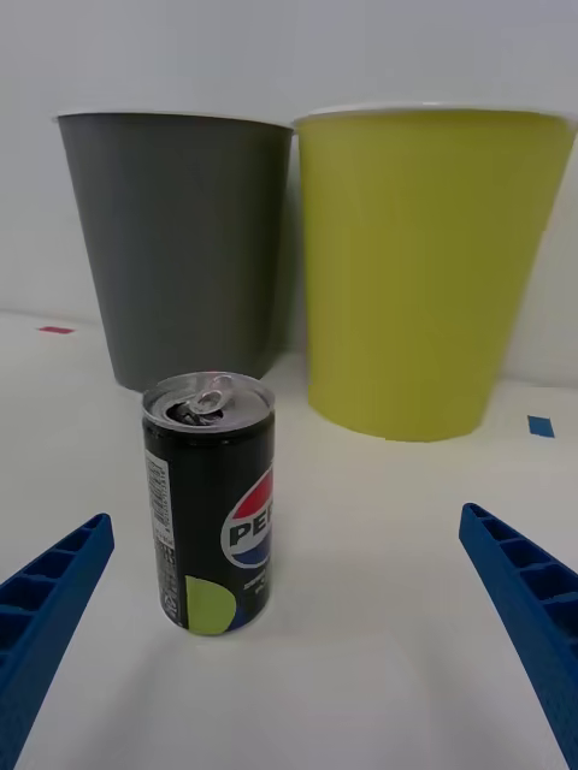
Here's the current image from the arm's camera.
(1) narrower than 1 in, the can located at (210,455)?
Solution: no
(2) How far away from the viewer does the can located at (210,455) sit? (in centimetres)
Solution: about 16.8 cm
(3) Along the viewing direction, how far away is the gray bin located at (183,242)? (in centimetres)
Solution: about 36.9 cm
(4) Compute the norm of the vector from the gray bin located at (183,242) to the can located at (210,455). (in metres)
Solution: about 0.250 m
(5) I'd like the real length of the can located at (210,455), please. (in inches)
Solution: about 4.5 in
